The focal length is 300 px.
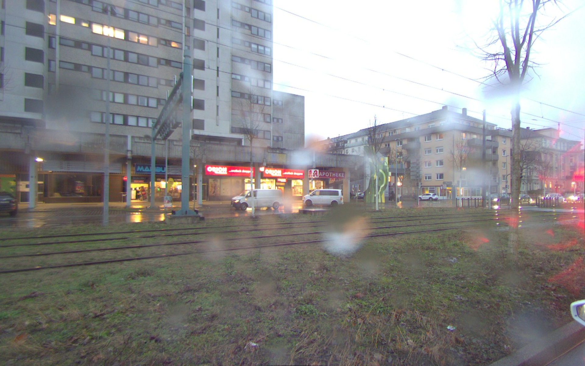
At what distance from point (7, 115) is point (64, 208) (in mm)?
13972

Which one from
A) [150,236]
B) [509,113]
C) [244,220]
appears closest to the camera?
[509,113]

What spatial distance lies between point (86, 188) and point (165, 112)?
26.5 meters

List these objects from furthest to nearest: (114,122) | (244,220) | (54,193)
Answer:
(114,122) > (54,193) > (244,220)

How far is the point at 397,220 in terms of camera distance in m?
13.1

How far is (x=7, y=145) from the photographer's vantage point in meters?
24.7

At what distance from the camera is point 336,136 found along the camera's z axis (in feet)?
178

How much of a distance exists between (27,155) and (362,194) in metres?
40.7

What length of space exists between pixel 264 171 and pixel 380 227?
28.2 metres

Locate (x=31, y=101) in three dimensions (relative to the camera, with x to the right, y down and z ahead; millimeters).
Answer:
(-29479, -9022, 33644)

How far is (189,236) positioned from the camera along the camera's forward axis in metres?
8.56

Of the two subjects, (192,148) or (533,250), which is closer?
(533,250)

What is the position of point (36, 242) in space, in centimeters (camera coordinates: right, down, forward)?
(-638, 136, 742)

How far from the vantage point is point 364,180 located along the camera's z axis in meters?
45.2

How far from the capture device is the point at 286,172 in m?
39.6

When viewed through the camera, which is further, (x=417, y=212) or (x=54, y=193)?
(x=54, y=193)

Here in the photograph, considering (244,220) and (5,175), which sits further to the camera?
(5,175)

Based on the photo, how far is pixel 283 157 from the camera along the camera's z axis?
37.8 m

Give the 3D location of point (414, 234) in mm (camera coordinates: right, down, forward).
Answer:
(3750, 1493, 9407)

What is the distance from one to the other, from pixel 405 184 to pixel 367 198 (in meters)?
30.9

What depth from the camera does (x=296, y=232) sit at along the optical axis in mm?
9346

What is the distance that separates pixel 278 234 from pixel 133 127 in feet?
129

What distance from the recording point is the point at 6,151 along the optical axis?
29888 millimetres
